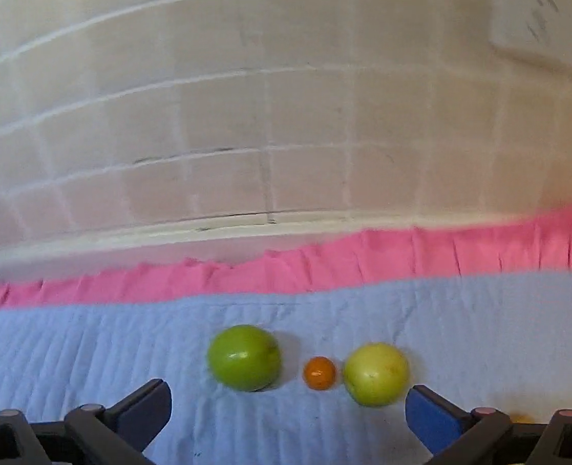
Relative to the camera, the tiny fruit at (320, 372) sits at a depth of 25.4 cm.
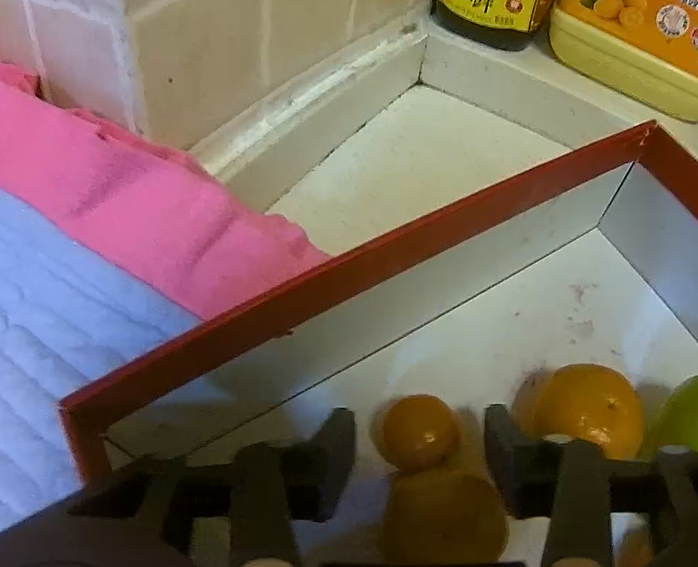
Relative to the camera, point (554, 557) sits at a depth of 5.9 cm.
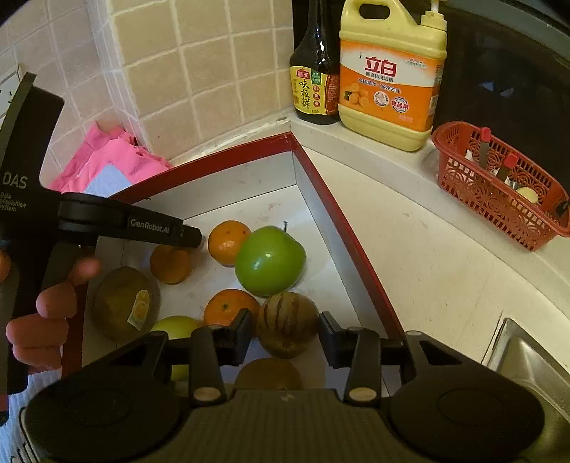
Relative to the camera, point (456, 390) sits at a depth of 5.0 cm.
